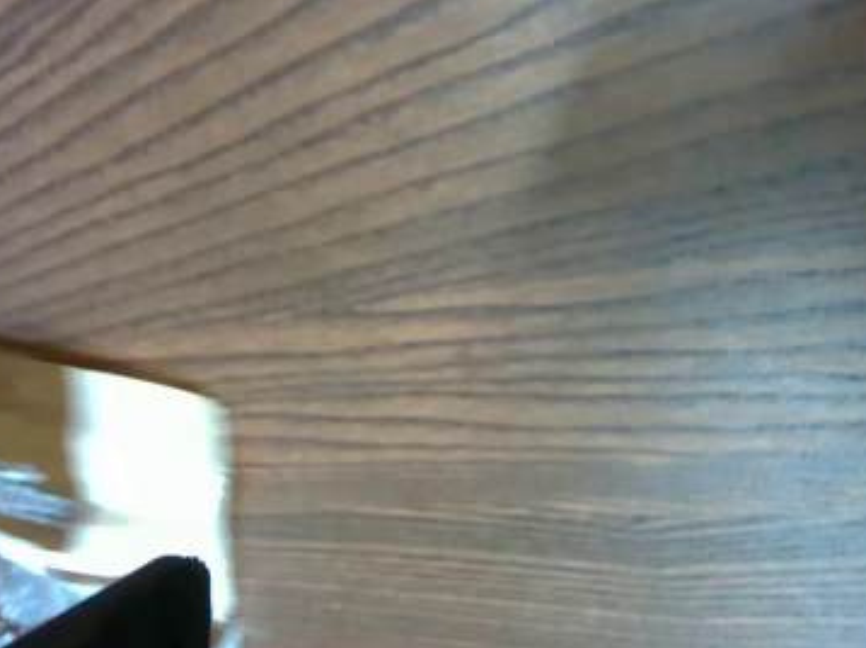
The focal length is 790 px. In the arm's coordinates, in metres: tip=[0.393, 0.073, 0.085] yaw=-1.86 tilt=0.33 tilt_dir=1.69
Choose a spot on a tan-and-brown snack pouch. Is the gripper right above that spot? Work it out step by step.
Tan-and-brown snack pouch: at (61, 458)
Going straight down, the gripper lands at: (676, 264)
Gap right in the image: about -0.221 m
Gap up in the image: about -0.121 m
Image right, in the arm's axes = (cos(yaw), sin(yaw)) = (cos(-1.86), sin(-1.86)) = (-0.285, -0.958)
Image up, in the arm's axes = (-sin(yaw), cos(yaw)) = (0.958, -0.285)
Move = gap right * image right + gap up * image up = -0.221 * (-0.285, -0.958) + (-0.121) * (0.958, -0.285) = (-0.053, 0.246) m
New position = tip + move = (0.393, 0.073) + (-0.053, 0.246) = (0.340, 0.319) m
Length of the move = sqrt((-0.053)^2 + 0.246^2) = 0.252 m
Lined up (within 0.02 m)? 0.252 >= 0.02, so no
